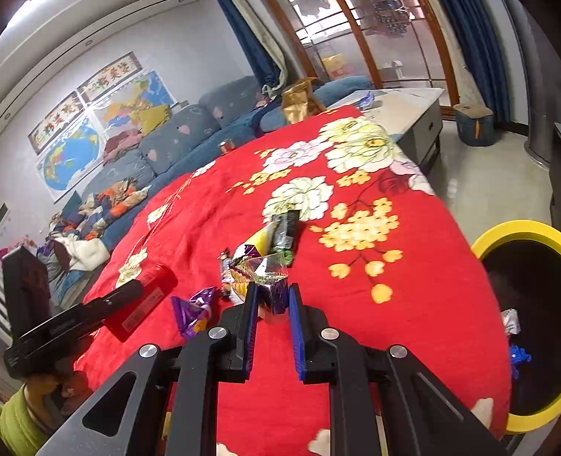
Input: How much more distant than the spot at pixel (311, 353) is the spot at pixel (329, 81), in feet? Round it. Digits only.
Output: 7
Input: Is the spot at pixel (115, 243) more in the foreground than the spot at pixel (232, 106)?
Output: Yes.
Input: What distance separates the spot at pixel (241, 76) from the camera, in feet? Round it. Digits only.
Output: 9
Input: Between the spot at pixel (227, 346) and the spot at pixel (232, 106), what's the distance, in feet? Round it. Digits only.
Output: 10
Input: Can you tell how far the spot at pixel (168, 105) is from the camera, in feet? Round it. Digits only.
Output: 8
